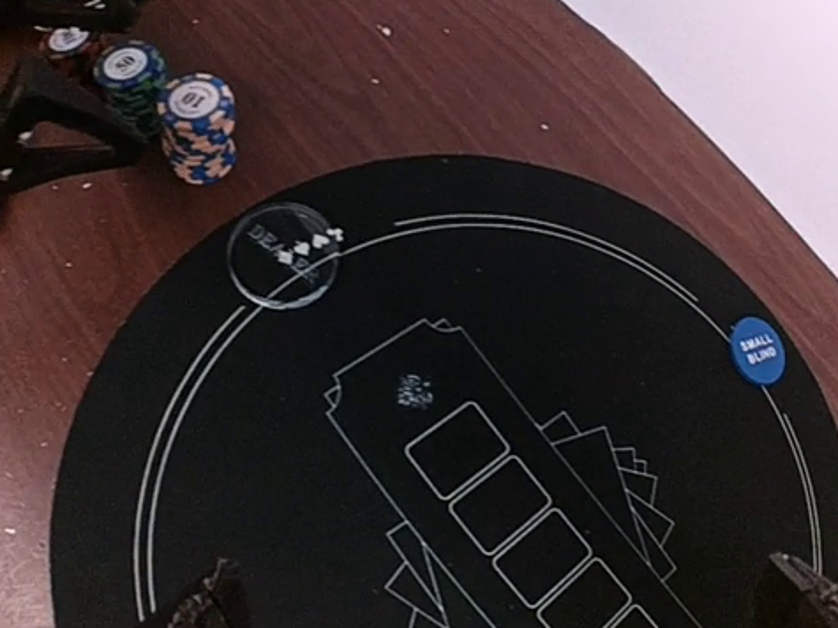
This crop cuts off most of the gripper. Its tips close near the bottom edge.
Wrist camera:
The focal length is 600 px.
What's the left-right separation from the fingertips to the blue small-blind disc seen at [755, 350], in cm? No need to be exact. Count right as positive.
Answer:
17
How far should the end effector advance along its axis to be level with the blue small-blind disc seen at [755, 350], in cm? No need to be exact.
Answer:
27
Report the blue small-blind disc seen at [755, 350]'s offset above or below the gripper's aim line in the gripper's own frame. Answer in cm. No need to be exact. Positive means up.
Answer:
-10
